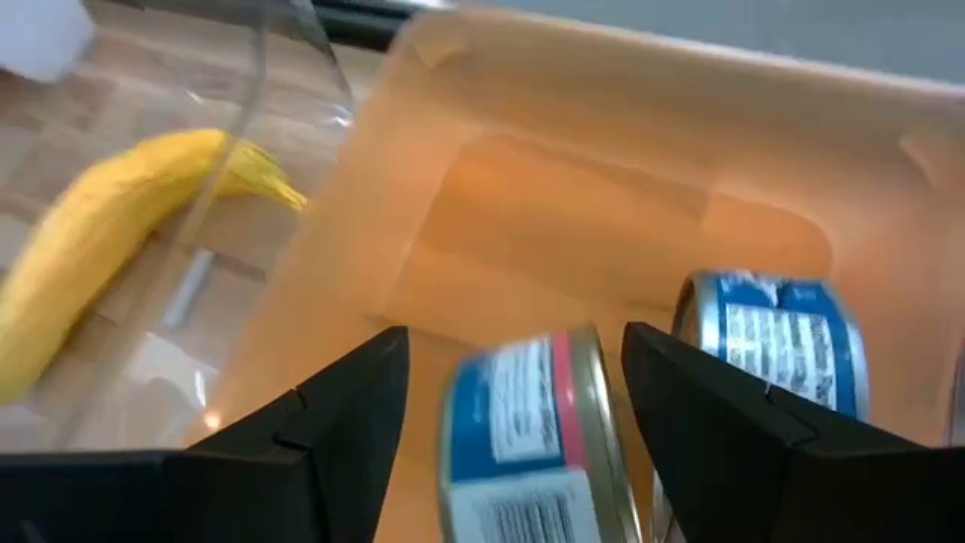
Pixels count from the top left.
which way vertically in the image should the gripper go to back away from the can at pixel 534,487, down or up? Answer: up
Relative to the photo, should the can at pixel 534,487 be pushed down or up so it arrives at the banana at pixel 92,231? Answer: up
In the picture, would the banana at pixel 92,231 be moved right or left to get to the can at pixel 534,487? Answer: right
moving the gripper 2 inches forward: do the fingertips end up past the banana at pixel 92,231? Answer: no
